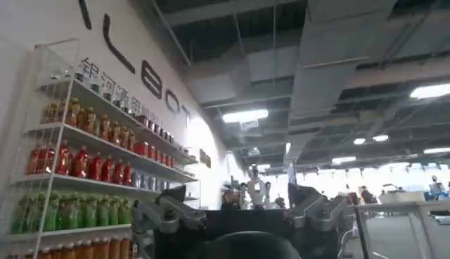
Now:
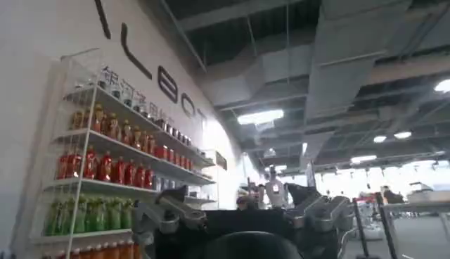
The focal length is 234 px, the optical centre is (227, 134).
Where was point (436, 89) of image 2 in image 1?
[411, 95]
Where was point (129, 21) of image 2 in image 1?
[112, 11]
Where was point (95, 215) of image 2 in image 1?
[69, 213]
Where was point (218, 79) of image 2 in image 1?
[204, 76]
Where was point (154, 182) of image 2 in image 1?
[133, 179]
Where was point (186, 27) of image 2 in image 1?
[172, 22]
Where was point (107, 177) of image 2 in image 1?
[83, 173]
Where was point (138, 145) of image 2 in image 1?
[118, 141]
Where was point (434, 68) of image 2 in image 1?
[410, 76]
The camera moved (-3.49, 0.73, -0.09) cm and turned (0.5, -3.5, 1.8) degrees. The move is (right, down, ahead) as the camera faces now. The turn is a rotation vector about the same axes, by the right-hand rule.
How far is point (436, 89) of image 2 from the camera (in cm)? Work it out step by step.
In image 1: (411, 95)
Lens distortion: small
With the camera's turn undone = (411, 95) rotated by (-0.5, 3.5, -1.8) degrees = (434, 89)
Parallax in x = 434 - 436 = -2 px, too small to triangulate
Estimated depth ≈ 526.3 cm
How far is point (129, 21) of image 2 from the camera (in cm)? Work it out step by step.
In image 1: (112, 11)
Lens distortion: small
With the camera's turn undone = (112, 11) rotated by (-0.5, 3.5, -1.8) degrees = (126, 20)
Parallax in x = 126 - 129 = -3 px, too small to triangulate
Estimated depth ≈ 269.1 cm
